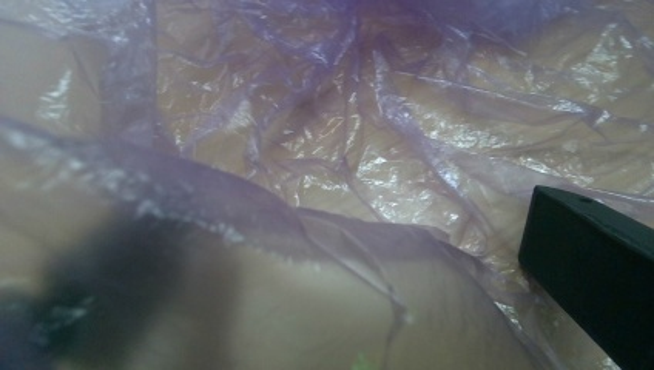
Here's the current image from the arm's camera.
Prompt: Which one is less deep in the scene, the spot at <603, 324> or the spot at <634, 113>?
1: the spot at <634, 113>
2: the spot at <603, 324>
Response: 2

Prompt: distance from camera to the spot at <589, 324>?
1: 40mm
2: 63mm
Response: 2

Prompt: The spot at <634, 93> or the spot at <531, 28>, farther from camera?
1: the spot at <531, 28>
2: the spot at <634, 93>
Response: 1

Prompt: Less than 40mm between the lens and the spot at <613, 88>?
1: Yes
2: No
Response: 2

